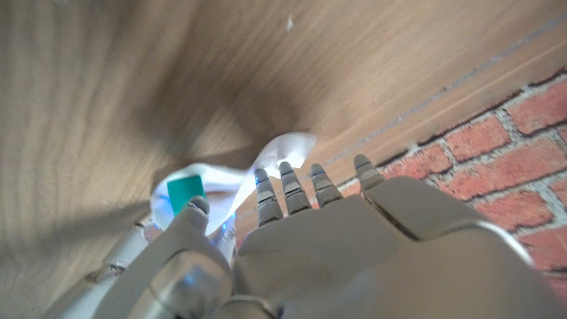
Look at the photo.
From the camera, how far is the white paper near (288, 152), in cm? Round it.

17

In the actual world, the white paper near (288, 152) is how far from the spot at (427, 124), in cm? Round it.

31

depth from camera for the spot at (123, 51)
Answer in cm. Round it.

7

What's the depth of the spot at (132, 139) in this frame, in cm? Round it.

11

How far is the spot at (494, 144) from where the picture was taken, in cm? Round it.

40

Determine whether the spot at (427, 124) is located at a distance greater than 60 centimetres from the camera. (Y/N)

N

